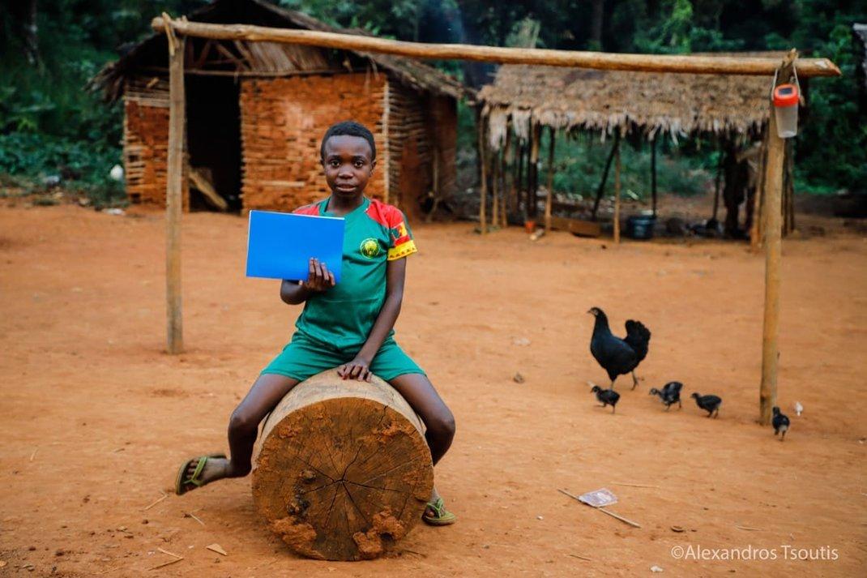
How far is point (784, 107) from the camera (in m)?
5.297
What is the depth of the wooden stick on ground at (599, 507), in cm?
368.2
